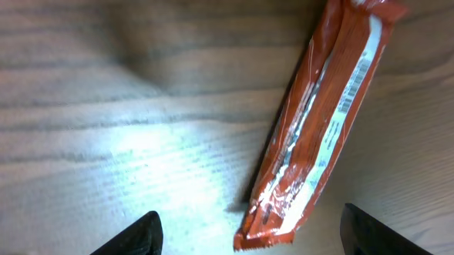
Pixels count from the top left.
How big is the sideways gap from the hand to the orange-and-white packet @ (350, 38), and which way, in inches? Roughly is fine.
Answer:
2 in right
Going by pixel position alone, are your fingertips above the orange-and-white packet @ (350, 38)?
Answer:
No
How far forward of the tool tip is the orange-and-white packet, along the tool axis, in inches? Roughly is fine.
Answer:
3 in
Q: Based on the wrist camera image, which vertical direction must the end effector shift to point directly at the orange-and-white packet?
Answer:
Up
